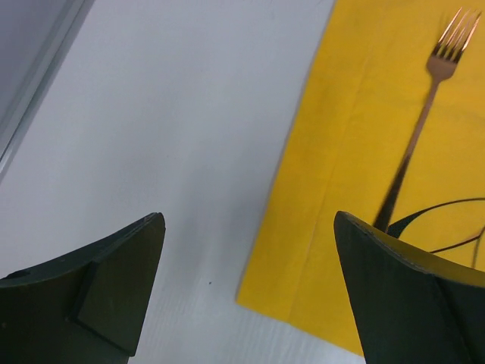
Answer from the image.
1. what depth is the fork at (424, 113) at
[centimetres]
About 24.7cm
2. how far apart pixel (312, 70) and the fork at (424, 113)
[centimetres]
About 10.2cm
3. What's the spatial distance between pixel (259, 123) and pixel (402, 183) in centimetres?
About 12.6cm
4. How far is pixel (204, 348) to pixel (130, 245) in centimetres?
About 15.0cm
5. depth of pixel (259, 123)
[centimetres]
About 25.6cm
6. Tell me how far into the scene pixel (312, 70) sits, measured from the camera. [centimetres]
About 26.3cm
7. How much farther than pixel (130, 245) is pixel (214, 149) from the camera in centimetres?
About 14.5cm
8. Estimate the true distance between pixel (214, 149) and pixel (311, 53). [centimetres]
About 12.5cm
